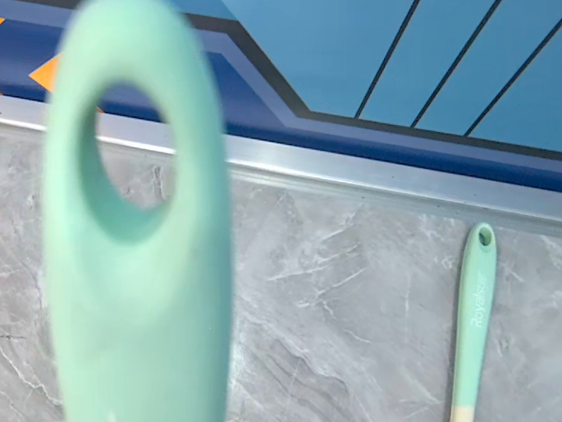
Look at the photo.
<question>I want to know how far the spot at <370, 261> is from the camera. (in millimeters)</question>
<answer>Approximately 361mm.</answer>
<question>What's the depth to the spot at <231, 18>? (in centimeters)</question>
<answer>Approximately 32.4cm.</answer>
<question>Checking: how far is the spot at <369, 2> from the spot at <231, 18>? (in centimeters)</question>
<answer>Approximately 7.5cm.</answer>
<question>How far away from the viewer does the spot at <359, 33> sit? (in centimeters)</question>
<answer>Approximately 33.1cm.</answer>
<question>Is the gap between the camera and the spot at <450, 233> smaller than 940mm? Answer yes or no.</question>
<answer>Yes.</answer>
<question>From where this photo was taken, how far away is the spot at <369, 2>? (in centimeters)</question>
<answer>Approximately 31.3cm.</answer>
